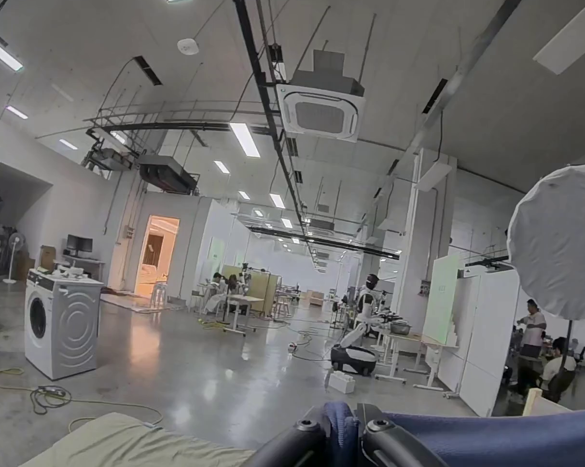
Measured from the camera, the spot at pixel (312, 406) is 233 centimeters away.
Of the spot at pixel (511, 194) and the spot at pixel (495, 122), the one nearer the lens is the spot at pixel (495, 122).
In this image, the depth of the spot at pixel (314, 133) is roughly 367 centimeters.
Comparing the spot at pixel (530, 107) and the spot at pixel (485, 216), the smaller distance from the camera belongs to the spot at pixel (530, 107).
